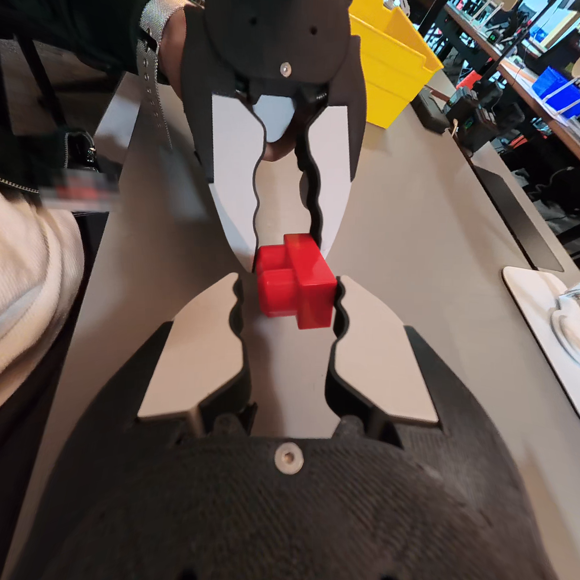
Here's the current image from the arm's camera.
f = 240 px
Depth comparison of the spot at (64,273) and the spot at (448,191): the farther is the spot at (448,191).
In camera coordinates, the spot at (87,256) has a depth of 240 mm.
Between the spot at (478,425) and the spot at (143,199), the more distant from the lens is the spot at (143,199).
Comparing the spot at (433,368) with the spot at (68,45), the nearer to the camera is the spot at (433,368).
